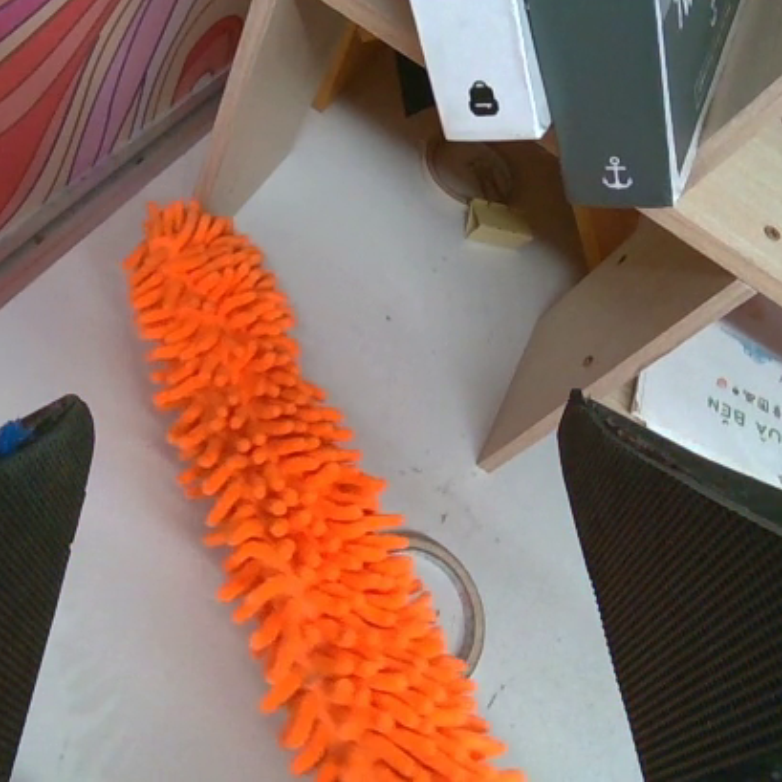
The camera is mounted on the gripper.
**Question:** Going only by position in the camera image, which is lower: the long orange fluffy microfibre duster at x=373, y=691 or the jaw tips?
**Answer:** The long orange fluffy microfibre duster at x=373, y=691.

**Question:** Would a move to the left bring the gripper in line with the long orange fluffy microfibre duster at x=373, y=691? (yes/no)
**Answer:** No.

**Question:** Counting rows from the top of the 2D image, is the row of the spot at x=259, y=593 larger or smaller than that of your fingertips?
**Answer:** Larger.

